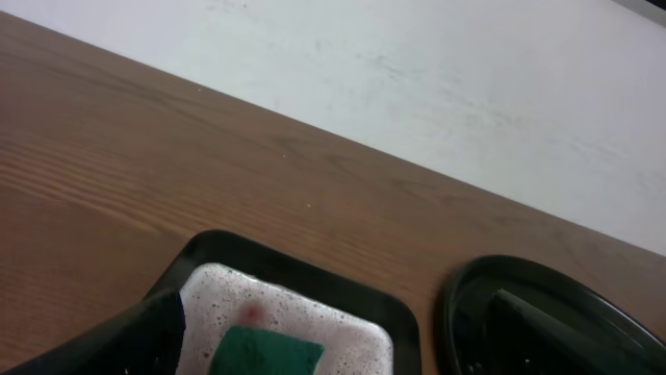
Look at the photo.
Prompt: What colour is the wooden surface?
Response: The wooden surface is brown.

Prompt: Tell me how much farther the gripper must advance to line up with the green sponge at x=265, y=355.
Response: Roughly 7 cm ahead of the tips.

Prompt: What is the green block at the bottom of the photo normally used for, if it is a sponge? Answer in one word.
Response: Cleaning

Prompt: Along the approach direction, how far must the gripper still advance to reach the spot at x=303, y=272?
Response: About 15 cm.

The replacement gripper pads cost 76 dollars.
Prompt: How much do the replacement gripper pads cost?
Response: The replacement gripper pads cost 76 dollars.

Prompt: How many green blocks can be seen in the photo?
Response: Just one

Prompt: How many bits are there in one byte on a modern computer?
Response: Eight bits

